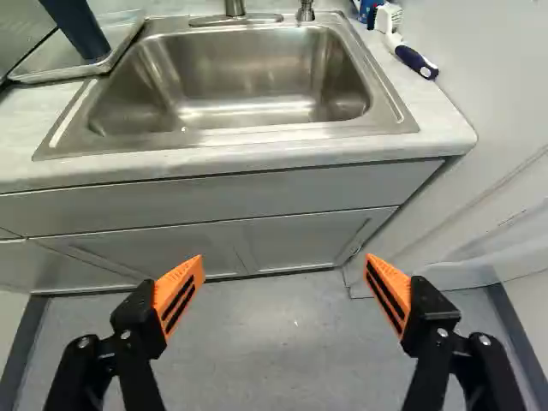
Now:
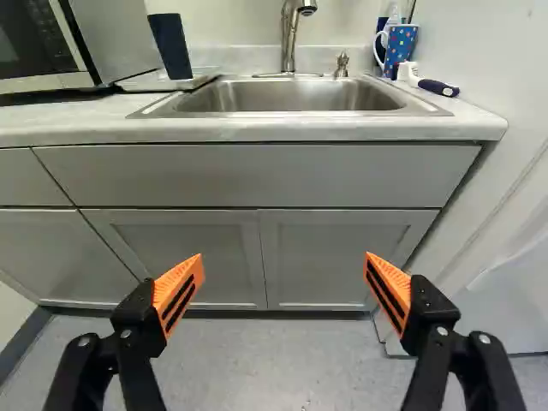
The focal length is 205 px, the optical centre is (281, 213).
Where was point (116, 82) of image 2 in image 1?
[10, 74]
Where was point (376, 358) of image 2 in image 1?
[342, 299]
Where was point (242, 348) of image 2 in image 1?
[231, 306]
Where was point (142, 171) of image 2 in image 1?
[78, 208]
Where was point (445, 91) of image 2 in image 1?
[423, 70]
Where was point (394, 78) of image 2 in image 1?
[370, 26]
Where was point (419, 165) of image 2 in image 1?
[380, 179]
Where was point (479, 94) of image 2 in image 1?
[457, 88]
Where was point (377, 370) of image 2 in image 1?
[342, 309]
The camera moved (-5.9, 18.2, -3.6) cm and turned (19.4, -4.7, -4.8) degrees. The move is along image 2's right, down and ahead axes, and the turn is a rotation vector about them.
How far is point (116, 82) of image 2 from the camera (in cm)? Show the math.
Same point in image 1: (10, 74)
Lens distortion: too large to triangulate
Estimated depth ≈ 54.8 cm
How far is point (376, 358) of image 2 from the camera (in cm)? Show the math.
Same point in image 1: (342, 299)
Lens distortion: small
With the camera's turn undone = (342, 299) rotated by (-19.4, 4.7, 4.8) degrees = (366, 411)
Shift in y = 411 − 358 = 53 px
Pixels from centre = 411 − 213 = 198 px
Depth = (focal length × move down − pixels from centre × move ahead) / shift = (205 × 18.2 − 198 × (-3.6)) / 53 = (3731 − (-712.8)) / 53 = 4443.8 / 53 = 83.8 cm
